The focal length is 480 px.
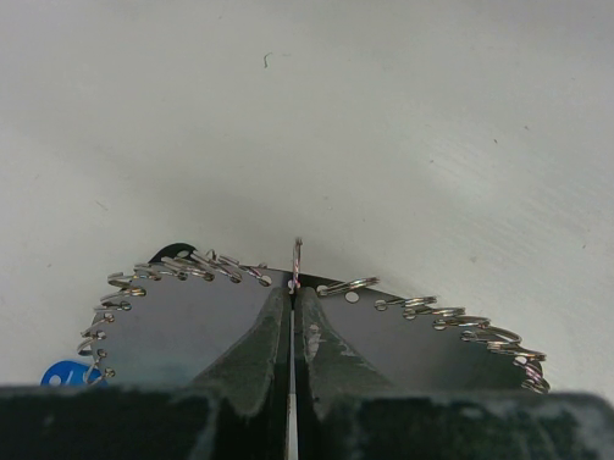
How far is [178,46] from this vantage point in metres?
0.274

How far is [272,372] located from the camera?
8.2cm

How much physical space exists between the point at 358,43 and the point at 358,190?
9.3 cm

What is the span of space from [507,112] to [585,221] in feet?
0.237

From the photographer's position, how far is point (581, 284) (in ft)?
0.783

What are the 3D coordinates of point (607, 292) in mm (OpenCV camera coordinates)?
(150, 31, 238)

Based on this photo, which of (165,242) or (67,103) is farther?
(67,103)

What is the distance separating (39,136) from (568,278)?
0.286 meters

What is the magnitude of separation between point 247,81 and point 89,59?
9.1 centimetres

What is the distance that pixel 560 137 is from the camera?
0.264 meters

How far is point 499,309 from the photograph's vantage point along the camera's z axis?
233 millimetres

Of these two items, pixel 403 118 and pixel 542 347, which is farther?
pixel 403 118

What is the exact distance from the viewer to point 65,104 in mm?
260

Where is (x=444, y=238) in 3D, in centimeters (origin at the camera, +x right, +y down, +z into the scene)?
(7.0, 0.4, 24.4)

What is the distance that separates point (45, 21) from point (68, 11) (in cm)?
1.4

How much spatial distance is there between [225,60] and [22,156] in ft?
0.399

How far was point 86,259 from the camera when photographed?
0.767ft

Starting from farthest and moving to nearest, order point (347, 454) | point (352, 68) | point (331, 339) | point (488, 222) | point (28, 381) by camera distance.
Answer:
point (352, 68) > point (488, 222) > point (28, 381) > point (331, 339) > point (347, 454)

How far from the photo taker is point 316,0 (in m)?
0.287

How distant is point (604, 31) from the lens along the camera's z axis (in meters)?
0.288

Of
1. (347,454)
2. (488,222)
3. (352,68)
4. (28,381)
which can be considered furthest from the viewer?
(352,68)

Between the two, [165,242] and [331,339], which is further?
[165,242]

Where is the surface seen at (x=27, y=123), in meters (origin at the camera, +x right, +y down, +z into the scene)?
(-0.152, -0.058, 0.256)
